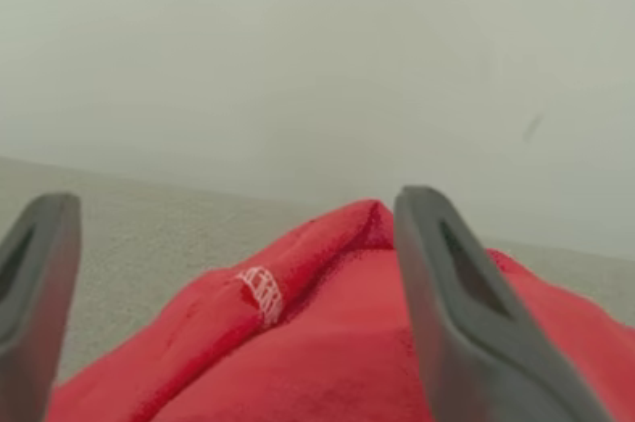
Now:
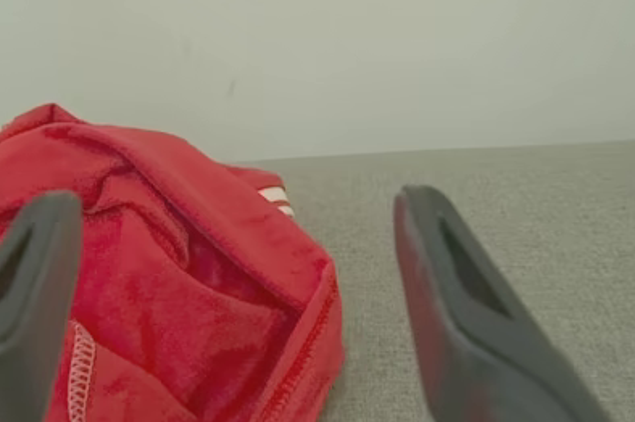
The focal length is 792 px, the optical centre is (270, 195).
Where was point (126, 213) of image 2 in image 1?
out of view
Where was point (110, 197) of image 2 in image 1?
out of view
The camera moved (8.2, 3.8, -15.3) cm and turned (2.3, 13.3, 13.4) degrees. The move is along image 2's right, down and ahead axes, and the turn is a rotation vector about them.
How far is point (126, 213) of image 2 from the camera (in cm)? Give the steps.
In image 1: out of view, so can't triangulate
Estimated depth ~ 26.7 cm
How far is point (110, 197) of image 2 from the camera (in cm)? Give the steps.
In image 1: out of view, so can't triangulate
Estimated depth ~ 26.7 cm
